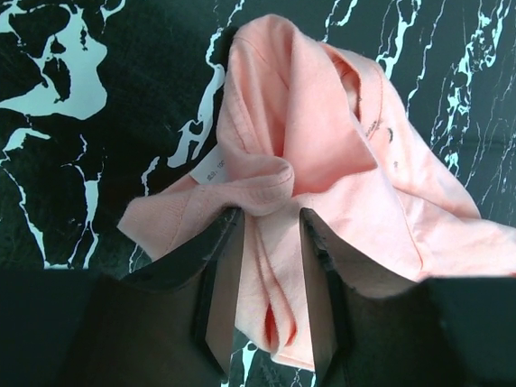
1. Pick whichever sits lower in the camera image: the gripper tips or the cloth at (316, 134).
the gripper tips
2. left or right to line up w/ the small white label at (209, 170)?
left
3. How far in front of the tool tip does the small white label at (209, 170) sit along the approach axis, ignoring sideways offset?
2.4 centimetres
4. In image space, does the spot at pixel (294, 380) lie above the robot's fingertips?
nope
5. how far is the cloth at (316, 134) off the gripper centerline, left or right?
right 2.0 centimetres
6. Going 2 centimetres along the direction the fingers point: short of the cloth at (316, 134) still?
yep
